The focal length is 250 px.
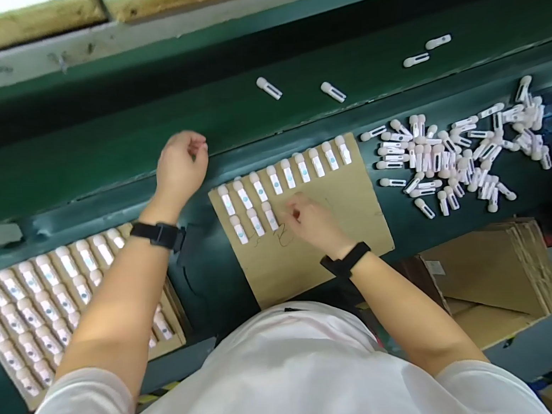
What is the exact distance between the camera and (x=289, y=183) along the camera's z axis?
1.794 feet

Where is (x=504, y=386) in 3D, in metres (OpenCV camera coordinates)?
(0.230, 0.181, 0.248)

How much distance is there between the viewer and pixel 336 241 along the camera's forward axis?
420 millimetres

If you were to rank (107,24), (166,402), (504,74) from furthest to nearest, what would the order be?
(504,74) → (166,402) → (107,24)

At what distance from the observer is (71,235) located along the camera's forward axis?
539 millimetres

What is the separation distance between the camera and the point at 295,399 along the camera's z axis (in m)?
0.23

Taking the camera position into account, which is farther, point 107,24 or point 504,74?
point 504,74

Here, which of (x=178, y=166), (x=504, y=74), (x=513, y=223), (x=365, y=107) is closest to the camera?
(x=178, y=166)

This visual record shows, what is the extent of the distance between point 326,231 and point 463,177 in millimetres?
465

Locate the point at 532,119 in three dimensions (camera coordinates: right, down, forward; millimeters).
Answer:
(675, -231, 649)

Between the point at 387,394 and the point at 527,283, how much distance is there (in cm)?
83.6

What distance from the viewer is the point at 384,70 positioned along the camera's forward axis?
24.83 inches

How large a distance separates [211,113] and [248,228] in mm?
274

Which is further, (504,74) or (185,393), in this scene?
(504,74)

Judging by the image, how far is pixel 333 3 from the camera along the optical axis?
63.3 cm

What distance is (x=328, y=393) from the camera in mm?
234

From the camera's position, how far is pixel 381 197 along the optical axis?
2.058ft

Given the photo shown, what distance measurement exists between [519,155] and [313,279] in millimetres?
664

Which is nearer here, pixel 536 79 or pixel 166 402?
pixel 166 402

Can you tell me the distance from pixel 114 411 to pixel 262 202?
387mm

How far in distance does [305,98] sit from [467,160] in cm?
44.5

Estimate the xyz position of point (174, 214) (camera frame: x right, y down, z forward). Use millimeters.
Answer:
(-156, 11, 379)

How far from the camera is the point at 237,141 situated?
58.8 centimetres
